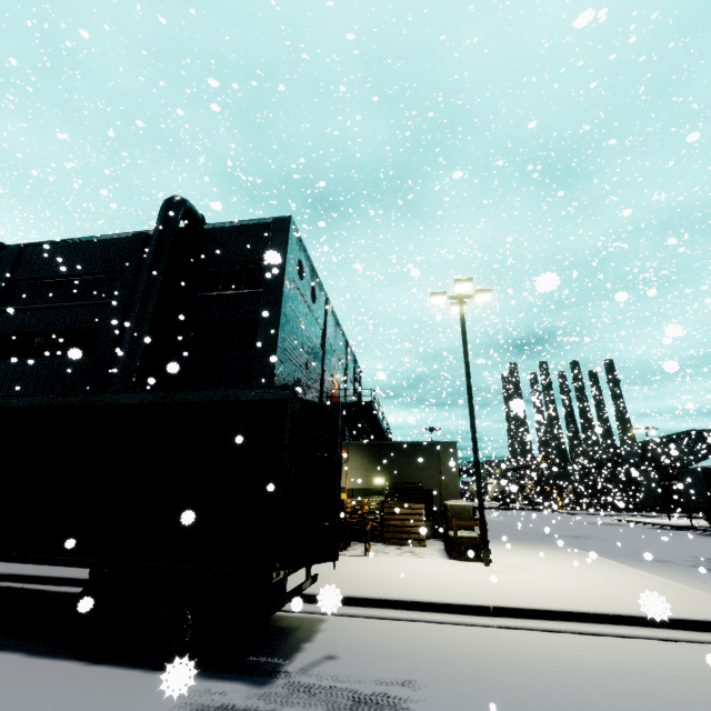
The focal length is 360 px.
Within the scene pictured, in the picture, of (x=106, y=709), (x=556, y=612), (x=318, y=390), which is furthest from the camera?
(x=318, y=390)

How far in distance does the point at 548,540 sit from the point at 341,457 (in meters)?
17.1

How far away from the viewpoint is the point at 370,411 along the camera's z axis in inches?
1038

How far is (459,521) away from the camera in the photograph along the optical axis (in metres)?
12.4

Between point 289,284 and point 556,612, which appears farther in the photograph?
point 289,284

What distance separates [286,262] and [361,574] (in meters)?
13.0

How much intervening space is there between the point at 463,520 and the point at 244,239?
53.0 feet

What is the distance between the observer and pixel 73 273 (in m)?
19.0

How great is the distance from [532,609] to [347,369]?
25143mm

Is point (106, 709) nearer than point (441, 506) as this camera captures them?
Yes

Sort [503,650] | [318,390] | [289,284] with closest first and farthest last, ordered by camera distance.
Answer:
[503,650]
[289,284]
[318,390]

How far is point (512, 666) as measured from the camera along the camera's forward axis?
5.23 m

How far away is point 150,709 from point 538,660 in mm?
5332

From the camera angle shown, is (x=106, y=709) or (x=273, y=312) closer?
(x=106, y=709)

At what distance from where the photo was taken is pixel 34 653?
5.29m

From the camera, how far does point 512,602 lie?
730 cm

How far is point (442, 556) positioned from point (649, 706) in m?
10.3

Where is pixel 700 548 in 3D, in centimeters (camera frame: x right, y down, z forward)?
(1816, 1015, 1872)

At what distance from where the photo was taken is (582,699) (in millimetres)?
4406

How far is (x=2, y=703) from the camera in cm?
406

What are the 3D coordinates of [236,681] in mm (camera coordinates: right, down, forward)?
(-1555, 4246, 4629)

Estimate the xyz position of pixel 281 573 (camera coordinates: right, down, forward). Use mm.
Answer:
(-1097, 3241, 5277)

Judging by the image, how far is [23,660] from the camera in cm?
509
